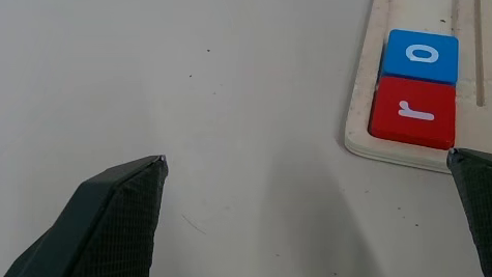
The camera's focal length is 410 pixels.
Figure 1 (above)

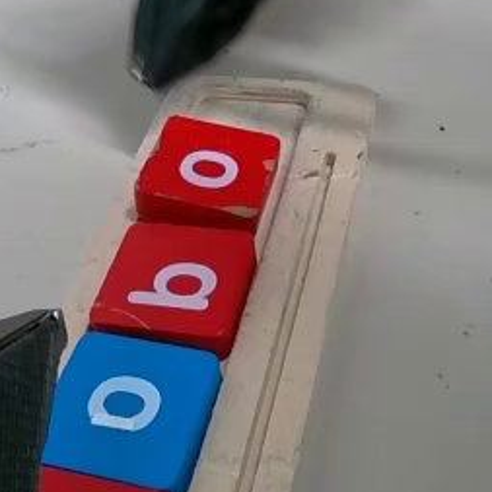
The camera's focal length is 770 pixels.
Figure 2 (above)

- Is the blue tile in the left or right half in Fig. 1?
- right
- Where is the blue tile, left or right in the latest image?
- left
